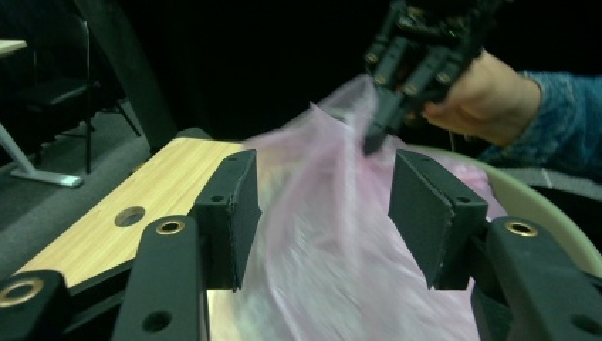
The range from the camera to point (219, 64) is 1.40 m.
Taking depth into account, point (63, 34) and point (122, 208) are 1.84 m apart.
The range from the camera to point (122, 208) is 0.54 m.
The z-distance from the camera to point (332, 87) is 1.29 m.
Measured from the camera, point (395, 111) is 0.20 m away.
